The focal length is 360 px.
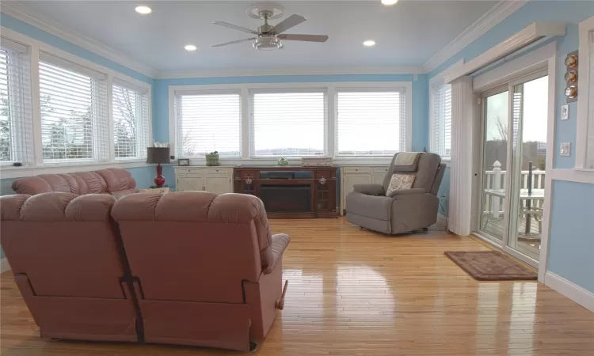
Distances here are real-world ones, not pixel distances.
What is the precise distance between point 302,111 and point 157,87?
9.09ft

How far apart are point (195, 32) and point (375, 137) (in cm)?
363

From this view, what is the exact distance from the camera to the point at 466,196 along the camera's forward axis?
4676 millimetres

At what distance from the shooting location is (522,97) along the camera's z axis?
3.78 m

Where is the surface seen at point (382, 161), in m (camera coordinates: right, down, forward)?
(1.56, -0.30, 6.57)

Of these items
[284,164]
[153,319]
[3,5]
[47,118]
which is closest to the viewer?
[153,319]

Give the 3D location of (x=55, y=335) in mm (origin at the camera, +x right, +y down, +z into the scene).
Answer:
(-1433, 936, 2123)

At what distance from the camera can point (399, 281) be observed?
10.4 ft

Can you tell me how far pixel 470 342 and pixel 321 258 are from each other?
189 cm

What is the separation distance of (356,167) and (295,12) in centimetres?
308

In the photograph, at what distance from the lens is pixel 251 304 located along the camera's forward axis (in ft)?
6.39

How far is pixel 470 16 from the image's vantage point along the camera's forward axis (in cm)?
396

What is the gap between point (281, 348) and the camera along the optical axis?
209 centimetres

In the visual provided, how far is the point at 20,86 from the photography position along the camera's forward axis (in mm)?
3756

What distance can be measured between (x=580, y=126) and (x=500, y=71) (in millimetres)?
1465

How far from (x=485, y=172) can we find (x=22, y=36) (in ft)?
18.1

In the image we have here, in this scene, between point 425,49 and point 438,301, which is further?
point 425,49

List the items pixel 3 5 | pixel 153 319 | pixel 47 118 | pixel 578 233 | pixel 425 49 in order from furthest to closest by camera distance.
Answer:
pixel 425 49
pixel 47 118
pixel 3 5
pixel 578 233
pixel 153 319

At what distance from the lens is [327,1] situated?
3.56m

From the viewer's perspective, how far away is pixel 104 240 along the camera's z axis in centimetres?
185

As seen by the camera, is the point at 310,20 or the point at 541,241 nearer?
the point at 541,241

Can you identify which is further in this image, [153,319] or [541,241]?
[541,241]

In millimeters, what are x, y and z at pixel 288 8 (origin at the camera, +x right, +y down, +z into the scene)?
(-85, -1742, 3676)
